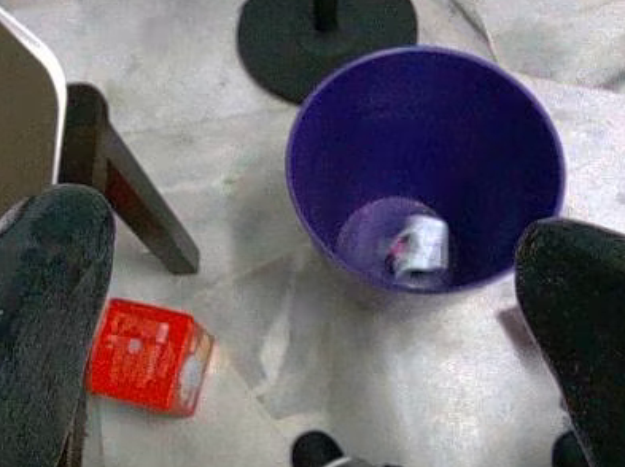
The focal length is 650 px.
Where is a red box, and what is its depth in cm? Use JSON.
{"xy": [150, 358], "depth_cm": 73.1}
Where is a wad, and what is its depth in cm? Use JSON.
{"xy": [417, 247], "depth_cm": 83.1}
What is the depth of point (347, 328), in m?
0.846
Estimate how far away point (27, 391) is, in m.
0.069
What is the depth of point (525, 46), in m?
0.982
